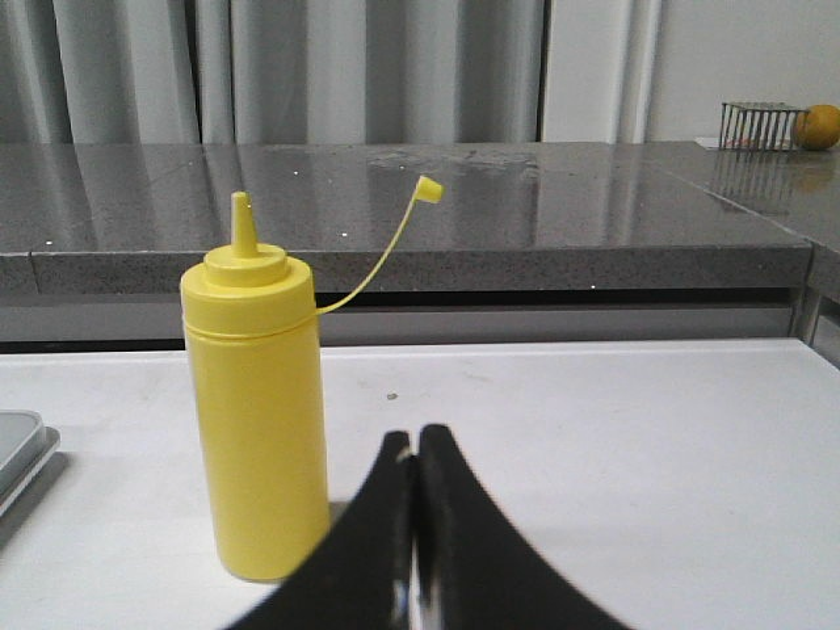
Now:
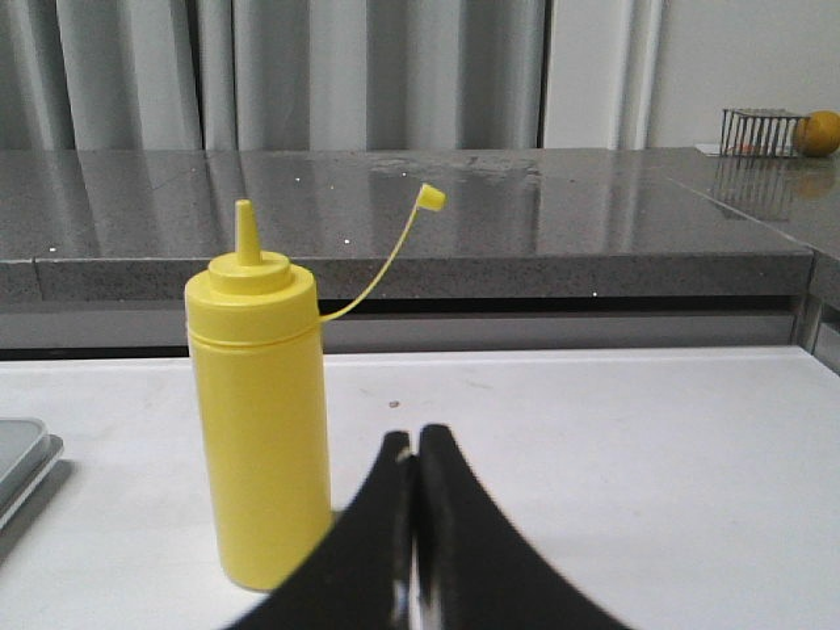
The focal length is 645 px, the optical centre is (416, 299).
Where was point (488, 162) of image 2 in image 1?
[487, 155]
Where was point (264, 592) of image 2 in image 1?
[263, 585]
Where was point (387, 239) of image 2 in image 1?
[385, 232]
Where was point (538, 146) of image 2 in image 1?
[537, 140]
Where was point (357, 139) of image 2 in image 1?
[355, 133]
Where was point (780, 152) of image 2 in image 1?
[779, 146]
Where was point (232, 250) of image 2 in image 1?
[229, 242]
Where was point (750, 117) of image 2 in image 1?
[749, 111]
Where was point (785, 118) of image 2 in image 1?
[784, 112]
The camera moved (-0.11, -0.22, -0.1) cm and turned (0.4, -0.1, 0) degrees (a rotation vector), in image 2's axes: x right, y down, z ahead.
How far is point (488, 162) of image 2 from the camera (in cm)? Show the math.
Same point in image 1: (487, 155)
Lens distortion: small
Without the rotation = (487, 155) rotated by (-0.4, 0.1, 0) degrees = (488, 160)
Shift in y = 160 - 162 = -2 px, too small to triangulate
Estimated depth ~ 103.0 cm
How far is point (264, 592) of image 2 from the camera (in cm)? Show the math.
Same point in image 1: (263, 585)
Lens distortion: small
Without the rotation = (263, 585) rotated by (-0.4, 0.1, 0) degrees = (264, 590)
Shift in y = 590 - 592 = -2 px, too small to triangulate
Estimated depth ~ 34.6 cm
